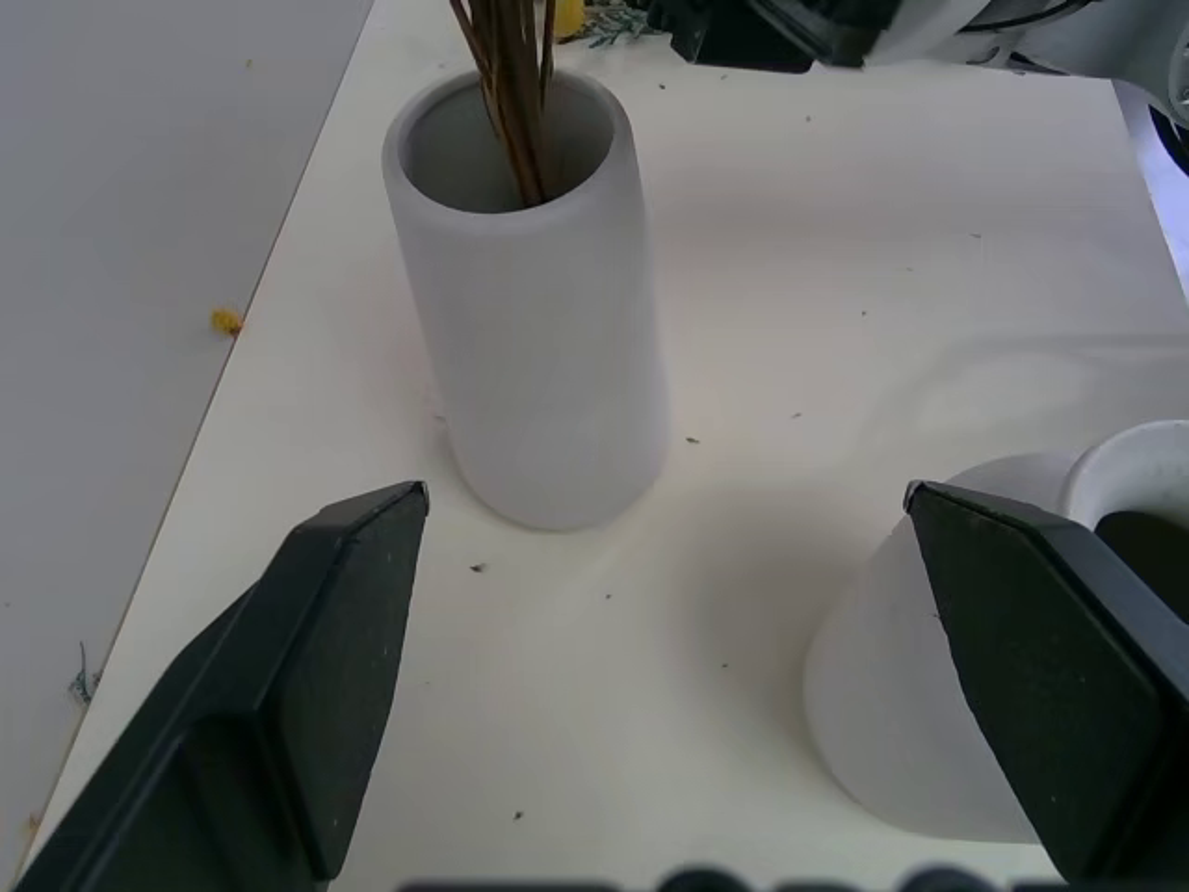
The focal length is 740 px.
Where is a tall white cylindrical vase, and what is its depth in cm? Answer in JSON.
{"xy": [534, 298], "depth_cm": 16.6}
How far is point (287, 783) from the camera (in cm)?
6.2
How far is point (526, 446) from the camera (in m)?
0.214
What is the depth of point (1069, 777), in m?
0.069
